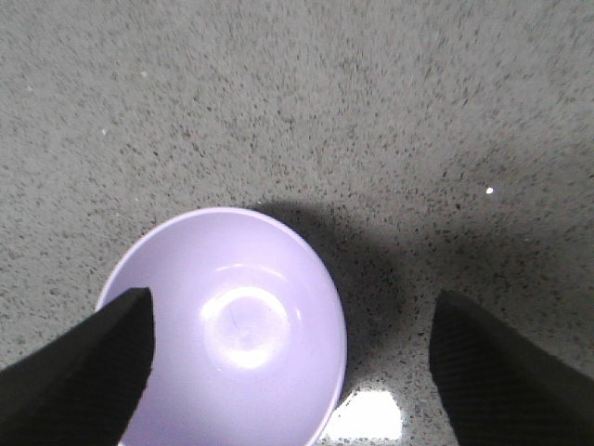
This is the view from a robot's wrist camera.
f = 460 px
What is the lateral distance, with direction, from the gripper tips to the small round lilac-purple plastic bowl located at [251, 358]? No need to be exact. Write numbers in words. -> Two centimetres left
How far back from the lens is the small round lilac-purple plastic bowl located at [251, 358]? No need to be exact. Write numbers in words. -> Twenty-six centimetres
